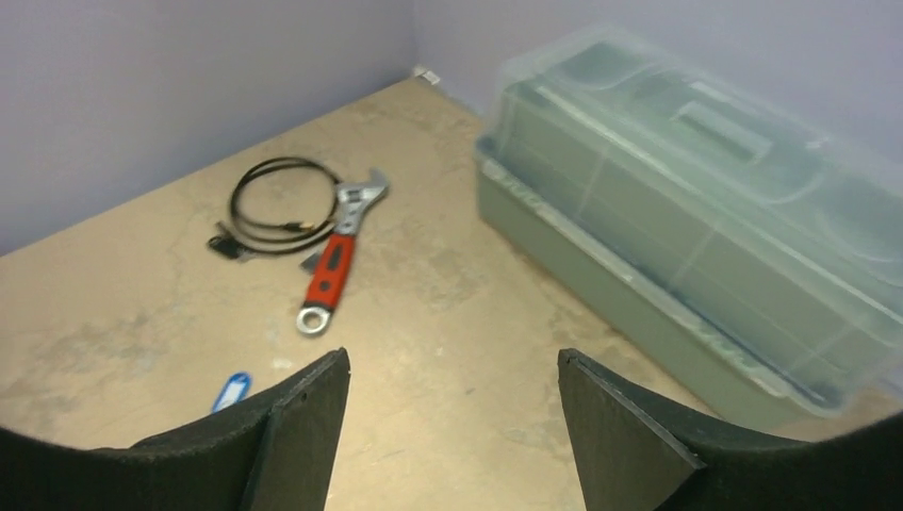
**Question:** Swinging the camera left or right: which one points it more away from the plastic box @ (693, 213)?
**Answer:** left

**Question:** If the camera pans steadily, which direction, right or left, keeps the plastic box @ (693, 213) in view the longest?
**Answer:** right

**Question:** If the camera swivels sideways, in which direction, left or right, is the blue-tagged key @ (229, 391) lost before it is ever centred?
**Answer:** right

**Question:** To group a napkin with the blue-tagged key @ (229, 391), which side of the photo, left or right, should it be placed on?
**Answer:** left

